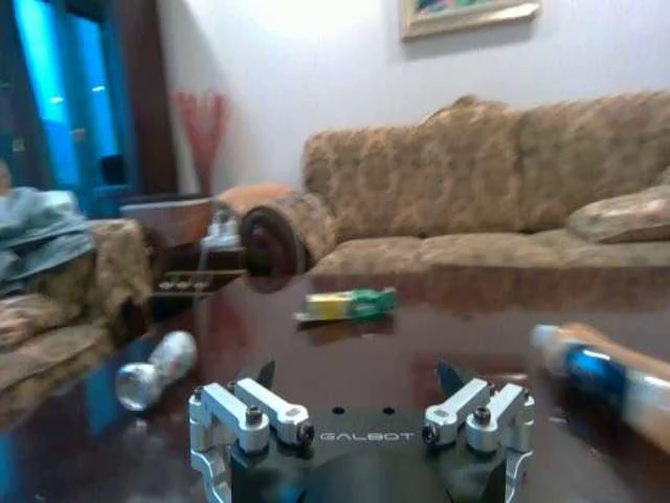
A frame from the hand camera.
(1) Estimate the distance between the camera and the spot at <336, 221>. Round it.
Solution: 7 feet
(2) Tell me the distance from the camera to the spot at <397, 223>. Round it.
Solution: 7 feet
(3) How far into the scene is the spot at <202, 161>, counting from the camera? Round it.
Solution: 8 feet
